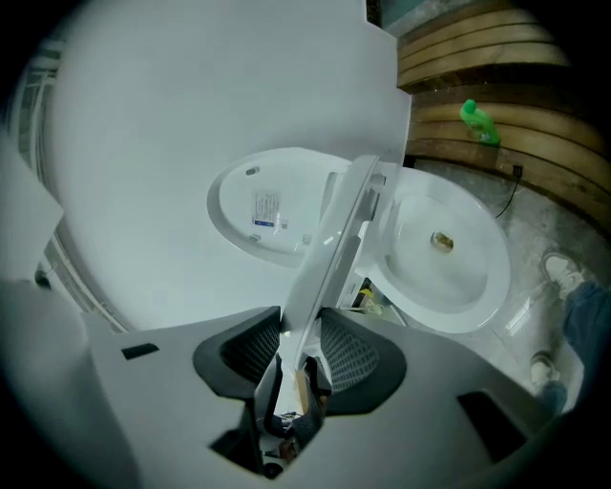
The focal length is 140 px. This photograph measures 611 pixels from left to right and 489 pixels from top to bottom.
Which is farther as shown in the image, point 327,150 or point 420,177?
point 327,150

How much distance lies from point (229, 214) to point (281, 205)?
21.7 cm

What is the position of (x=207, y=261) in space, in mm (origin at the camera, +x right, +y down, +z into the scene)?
(-490, 100, 662)

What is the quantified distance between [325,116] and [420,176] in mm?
435

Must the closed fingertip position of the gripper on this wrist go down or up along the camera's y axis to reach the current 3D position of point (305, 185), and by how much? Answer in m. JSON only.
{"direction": "up", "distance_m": 0.249}

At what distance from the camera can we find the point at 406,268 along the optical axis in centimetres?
44.9

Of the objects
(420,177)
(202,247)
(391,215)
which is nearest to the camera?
(420,177)

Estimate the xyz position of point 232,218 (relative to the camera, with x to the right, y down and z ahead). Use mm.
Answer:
(-285, -95, 547)

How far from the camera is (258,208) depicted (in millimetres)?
528

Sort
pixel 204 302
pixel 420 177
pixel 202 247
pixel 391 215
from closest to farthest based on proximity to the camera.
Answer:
pixel 420 177, pixel 391 215, pixel 202 247, pixel 204 302

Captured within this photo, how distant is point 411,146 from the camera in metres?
0.528

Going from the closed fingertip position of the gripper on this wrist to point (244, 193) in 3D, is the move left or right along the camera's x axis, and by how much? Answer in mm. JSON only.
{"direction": "left", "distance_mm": 208}

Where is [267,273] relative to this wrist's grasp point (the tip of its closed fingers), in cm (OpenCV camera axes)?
(-19.0, 12.6, 68.0)

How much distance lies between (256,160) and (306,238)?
1.113 feet

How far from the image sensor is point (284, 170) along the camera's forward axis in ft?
1.508

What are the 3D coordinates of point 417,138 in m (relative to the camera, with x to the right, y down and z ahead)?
(0.543, -0.486, 0.487)

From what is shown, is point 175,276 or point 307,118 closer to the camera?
point 307,118

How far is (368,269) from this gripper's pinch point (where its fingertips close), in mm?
418

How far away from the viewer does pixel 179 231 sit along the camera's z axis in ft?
1.818

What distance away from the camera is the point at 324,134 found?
490 millimetres

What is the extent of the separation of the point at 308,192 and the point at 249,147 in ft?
0.929

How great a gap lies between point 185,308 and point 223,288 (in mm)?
411

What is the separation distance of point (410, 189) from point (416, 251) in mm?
303

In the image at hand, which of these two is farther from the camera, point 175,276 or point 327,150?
point 175,276

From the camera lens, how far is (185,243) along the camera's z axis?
58.9 centimetres

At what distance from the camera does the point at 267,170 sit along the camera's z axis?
18.07 inches

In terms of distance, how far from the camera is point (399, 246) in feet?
1.611
